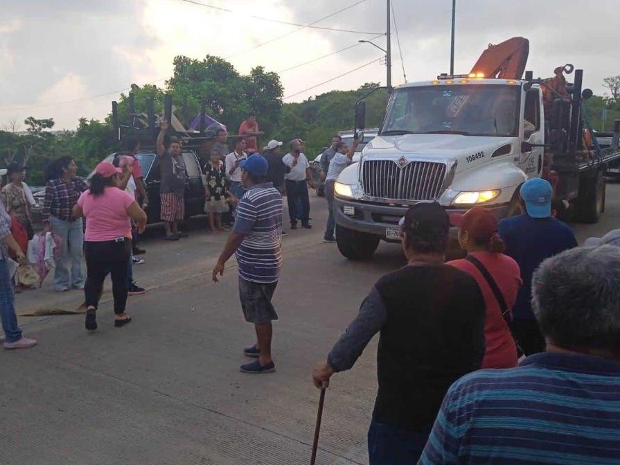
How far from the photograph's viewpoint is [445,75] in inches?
414

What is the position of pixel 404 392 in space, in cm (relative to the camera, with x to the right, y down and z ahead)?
(39, 65, 275)

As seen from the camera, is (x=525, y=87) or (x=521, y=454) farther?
(x=525, y=87)

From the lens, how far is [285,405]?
489 centimetres

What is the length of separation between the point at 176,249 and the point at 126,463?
7395mm

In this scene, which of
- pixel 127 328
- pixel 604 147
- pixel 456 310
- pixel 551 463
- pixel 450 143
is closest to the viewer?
pixel 551 463

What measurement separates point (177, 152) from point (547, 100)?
6.44 m

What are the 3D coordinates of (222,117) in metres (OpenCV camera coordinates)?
(-4.21, -5.50, 31.72)

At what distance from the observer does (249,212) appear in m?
5.34

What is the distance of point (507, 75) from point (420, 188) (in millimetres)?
4562

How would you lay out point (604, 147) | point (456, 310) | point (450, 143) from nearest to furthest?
point (456, 310) < point (450, 143) < point (604, 147)

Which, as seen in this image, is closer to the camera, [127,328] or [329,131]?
[127,328]

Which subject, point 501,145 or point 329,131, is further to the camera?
point 329,131

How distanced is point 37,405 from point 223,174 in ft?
27.6

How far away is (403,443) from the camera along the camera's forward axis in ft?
8.98

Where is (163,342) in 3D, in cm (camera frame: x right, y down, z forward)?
(-139, 105, 631)

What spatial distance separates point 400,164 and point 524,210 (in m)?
4.30

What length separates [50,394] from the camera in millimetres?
5076

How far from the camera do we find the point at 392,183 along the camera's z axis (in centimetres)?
883

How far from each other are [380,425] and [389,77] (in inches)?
1225

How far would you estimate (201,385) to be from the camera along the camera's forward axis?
5.26 metres

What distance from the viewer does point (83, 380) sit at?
5366 millimetres

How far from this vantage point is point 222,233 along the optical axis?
13.0m
